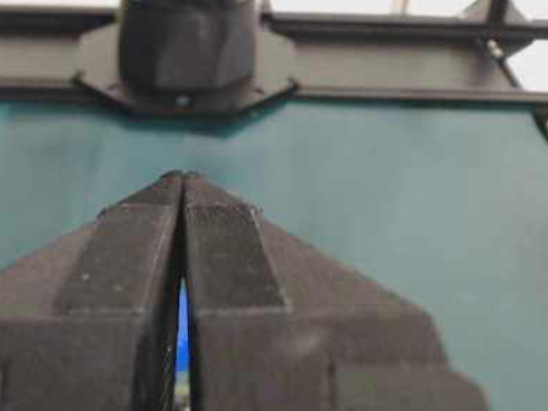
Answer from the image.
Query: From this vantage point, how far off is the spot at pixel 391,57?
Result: I'd say 94.1 centimeters.
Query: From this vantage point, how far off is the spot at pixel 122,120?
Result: I'd say 79.5 centimeters.
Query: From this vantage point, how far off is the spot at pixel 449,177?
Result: I'd say 73.8 centimeters.
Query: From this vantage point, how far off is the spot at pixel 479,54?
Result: I'd say 95.7 centimeters.
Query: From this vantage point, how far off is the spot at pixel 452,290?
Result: I'd say 61.3 centimeters.
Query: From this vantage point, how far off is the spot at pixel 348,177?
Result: I'd say 73.1 centimeters.
